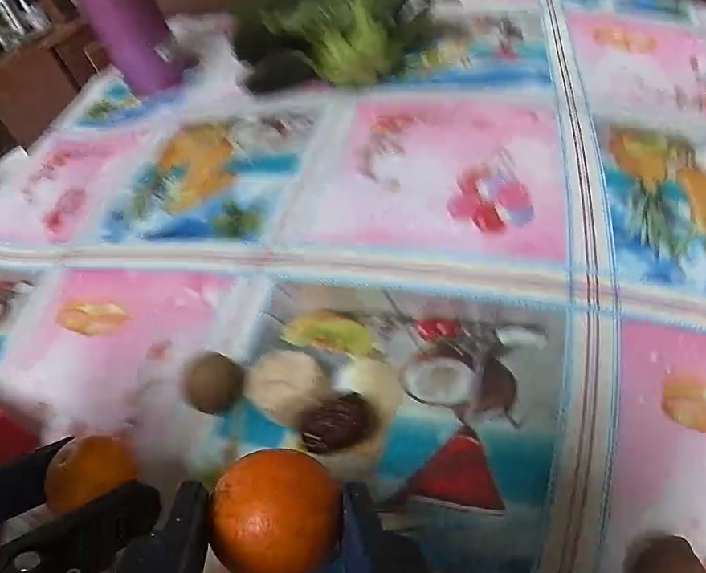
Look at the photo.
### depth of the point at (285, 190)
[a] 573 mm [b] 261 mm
b

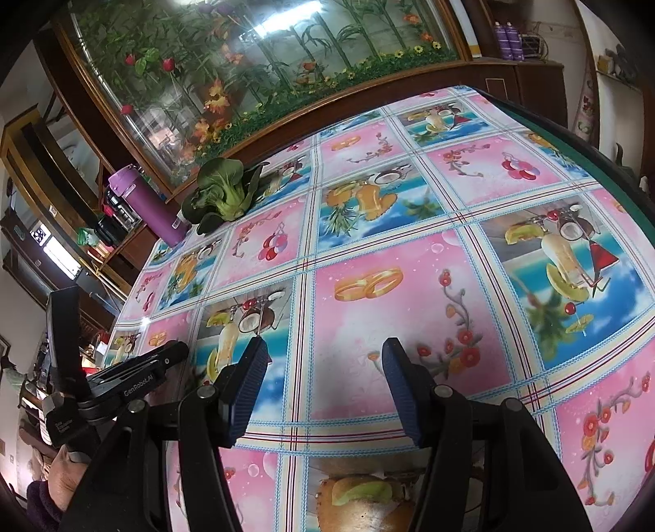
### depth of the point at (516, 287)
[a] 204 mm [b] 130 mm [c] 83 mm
b

